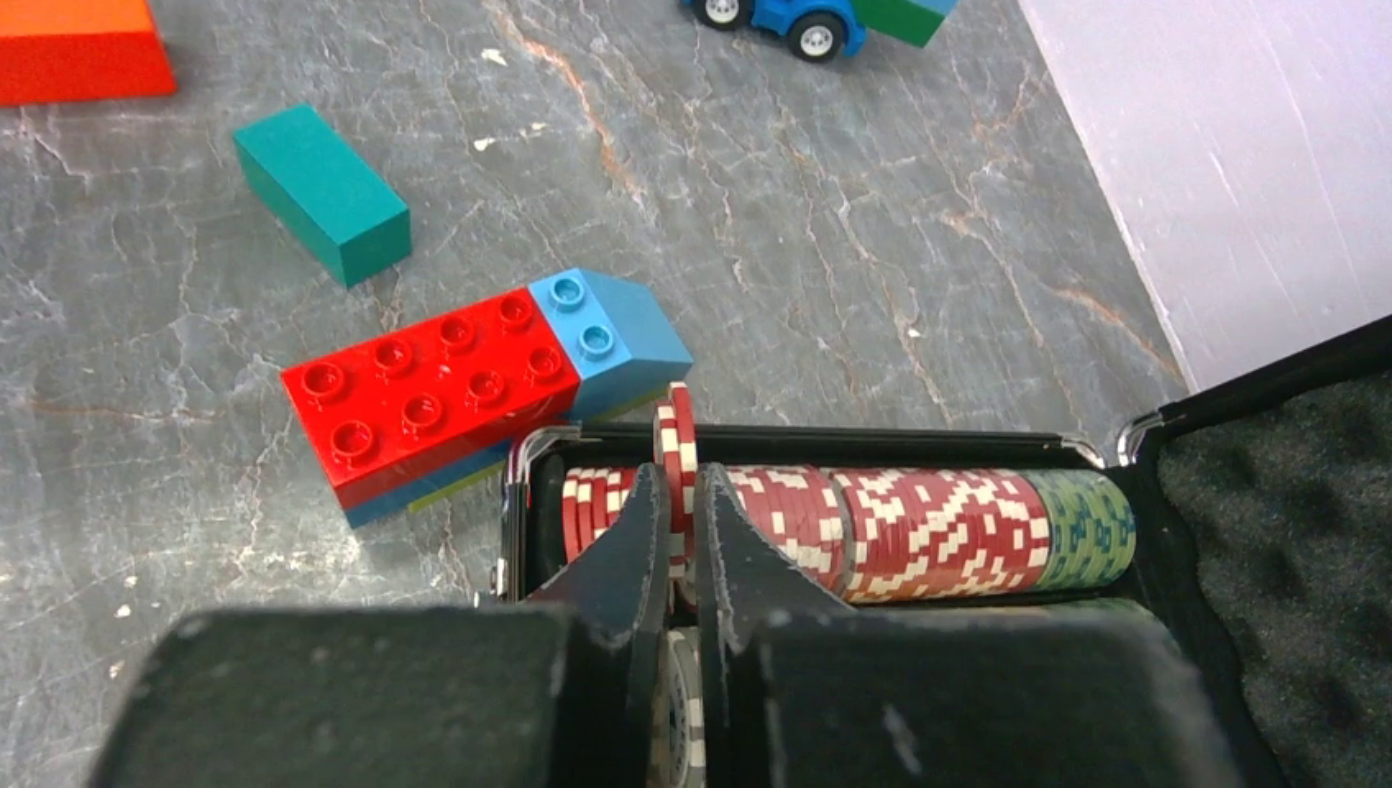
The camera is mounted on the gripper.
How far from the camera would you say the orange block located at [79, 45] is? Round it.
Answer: Close to 0.21 m.
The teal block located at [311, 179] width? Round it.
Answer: The teal block located at [311, 179]: about 0.03 m.
